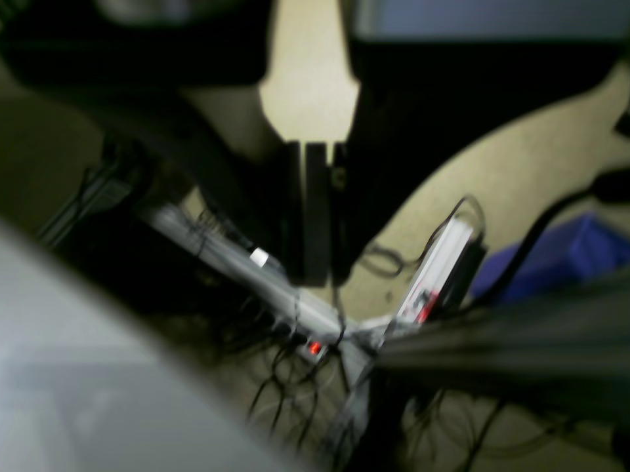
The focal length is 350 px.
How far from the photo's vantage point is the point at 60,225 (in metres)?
0.865

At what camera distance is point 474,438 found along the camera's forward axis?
78.2 cm

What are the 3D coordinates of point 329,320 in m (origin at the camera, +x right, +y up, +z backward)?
(0.035, -0.201, -0.830)

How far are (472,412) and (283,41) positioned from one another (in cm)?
114.2

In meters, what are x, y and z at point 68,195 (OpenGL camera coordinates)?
(-0.627, 0.104, -0.895)

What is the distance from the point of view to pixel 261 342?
2.658ft

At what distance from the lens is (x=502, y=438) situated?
30.92 inches

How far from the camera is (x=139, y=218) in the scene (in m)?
0.869

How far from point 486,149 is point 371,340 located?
0.646 metres

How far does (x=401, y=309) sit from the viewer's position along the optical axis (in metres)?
0.804

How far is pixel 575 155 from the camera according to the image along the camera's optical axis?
1.029 meters

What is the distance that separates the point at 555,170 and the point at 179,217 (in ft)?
3.380

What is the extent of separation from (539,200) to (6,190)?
140.3 centimetres

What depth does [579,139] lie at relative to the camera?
1.046 meters

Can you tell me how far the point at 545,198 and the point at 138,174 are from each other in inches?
42.45

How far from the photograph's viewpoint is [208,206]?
924mm

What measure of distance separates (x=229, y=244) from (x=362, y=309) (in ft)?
1.199

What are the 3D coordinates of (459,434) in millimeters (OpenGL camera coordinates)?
(315, -434, -784)
